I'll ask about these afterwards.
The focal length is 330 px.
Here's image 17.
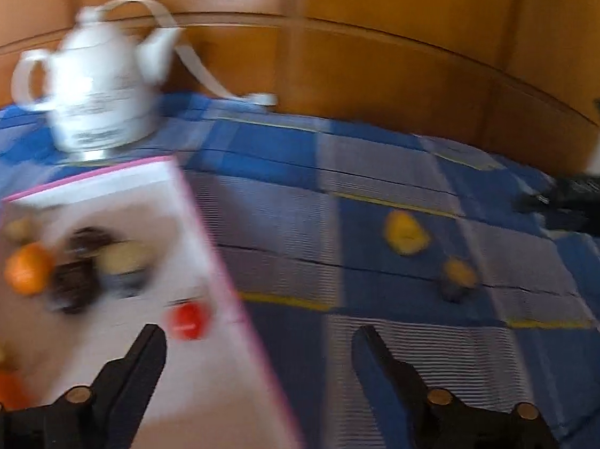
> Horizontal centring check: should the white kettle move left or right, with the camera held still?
right
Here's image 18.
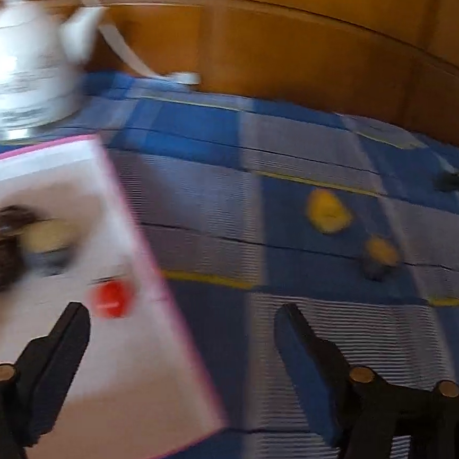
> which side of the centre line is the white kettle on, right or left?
left
